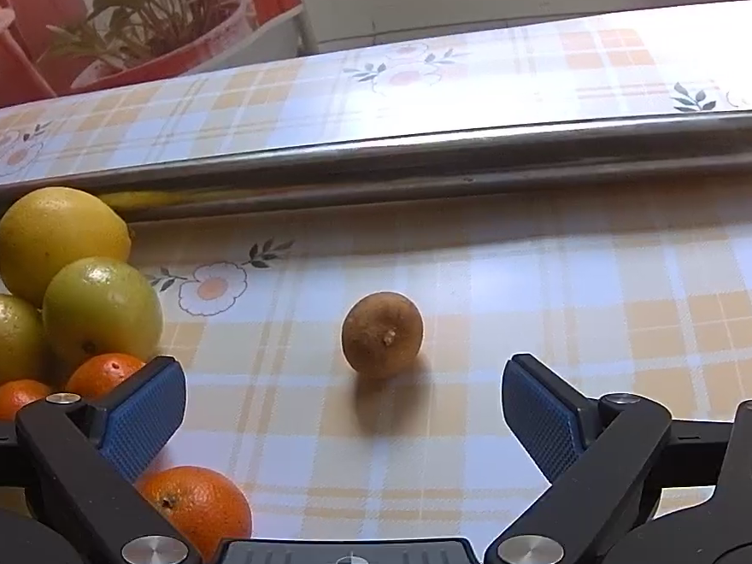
Prompt: Wedging a spacer between the brown fruit @ 380,333 and the lemon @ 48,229, should it be placed just left or right of the brown fruit @ 380,333 in the image?
Response: left

Prompt: If a pointer landed on the brown fruit @ 380,333 when it was meant for the lemon, which direction would correct it, left or right?
Response: left

